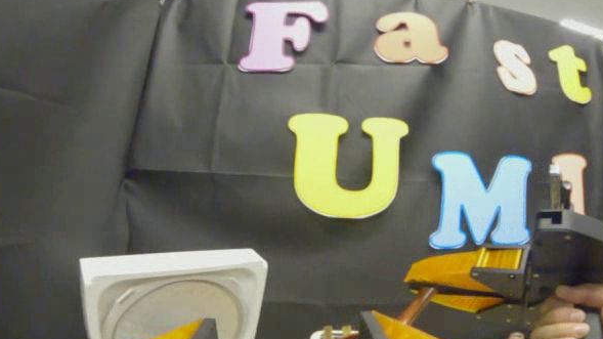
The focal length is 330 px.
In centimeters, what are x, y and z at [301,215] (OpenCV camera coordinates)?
(0.1, 15.0, 92.8)

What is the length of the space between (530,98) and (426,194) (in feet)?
1.971

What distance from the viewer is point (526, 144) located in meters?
0.932

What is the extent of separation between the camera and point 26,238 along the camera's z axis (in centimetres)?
55.4

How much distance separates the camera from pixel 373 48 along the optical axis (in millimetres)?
1029

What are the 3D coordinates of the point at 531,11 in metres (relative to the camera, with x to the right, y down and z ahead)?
(2.017, -1.559, 1.972)

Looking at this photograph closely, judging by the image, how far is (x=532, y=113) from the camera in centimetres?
94.6

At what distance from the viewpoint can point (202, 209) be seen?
3.066 ft

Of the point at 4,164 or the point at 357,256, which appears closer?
the point at 4,164

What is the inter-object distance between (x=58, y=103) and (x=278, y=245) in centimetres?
76.7

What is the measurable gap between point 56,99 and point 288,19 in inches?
32.51

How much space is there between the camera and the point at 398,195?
3.058 feet

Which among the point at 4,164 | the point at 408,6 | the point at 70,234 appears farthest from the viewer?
the point at 408,6

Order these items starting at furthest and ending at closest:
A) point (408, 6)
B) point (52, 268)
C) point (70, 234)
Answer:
1. point (408, 6)
2. point (70, 234)
3. point (52, 268)

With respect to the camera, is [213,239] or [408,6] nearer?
[213,239]

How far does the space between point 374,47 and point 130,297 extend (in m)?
1.065

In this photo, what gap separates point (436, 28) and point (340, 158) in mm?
675

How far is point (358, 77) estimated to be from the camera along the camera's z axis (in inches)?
39.50

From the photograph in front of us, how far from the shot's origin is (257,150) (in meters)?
0.973

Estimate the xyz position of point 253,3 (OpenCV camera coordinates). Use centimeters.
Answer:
(-17.2, -71.5, 108.0)

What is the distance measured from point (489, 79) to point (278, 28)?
0.770m

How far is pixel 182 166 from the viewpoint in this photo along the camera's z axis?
95.9 cm

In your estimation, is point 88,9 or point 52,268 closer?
point 52,268
